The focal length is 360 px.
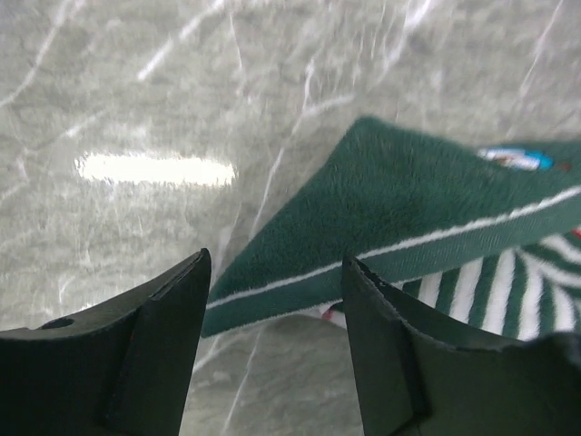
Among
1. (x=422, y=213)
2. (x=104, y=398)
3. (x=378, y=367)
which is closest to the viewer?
(x=104, y=398)

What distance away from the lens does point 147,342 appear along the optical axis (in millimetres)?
88

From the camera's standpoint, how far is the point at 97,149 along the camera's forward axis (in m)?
0.17

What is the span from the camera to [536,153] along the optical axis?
17.3cm

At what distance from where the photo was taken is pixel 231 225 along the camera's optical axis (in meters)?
0.18

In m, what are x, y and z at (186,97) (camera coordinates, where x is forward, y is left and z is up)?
(0.177, 0.051, 0.061)

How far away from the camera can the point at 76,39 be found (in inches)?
6.66

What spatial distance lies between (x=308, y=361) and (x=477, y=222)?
0.358ft

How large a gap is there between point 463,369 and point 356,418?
0.17m

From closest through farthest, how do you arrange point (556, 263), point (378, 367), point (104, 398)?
1. point (104, 398)
2. point (378, 367)
3. point (556, 263)

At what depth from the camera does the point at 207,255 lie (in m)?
0.16

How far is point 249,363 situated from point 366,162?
11.8 cm

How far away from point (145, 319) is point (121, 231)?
102 mm

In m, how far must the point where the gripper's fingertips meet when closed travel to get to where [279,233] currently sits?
0.02

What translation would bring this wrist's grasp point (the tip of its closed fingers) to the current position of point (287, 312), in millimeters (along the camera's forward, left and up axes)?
(11, -5, -24)

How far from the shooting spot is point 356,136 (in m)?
0.17

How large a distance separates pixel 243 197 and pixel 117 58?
9.1cm

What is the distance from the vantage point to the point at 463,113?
197 millimetres

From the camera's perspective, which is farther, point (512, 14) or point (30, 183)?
point (512, 14)

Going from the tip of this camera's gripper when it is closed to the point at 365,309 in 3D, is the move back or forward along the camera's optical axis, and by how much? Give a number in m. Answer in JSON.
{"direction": "back", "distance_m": 0.041}

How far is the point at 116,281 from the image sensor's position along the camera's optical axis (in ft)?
0.57

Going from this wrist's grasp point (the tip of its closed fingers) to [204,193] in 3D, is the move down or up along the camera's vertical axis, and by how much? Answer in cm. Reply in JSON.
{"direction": "up", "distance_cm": 3.1}

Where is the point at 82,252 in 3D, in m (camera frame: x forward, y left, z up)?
(0.173, 0.101, -0.016)

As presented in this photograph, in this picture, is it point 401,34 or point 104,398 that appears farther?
point 401,34

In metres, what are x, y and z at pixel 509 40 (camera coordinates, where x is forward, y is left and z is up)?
(0.200, -0.125, 0.102)

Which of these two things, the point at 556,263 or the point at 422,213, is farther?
the point at 556,263

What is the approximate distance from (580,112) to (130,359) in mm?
261
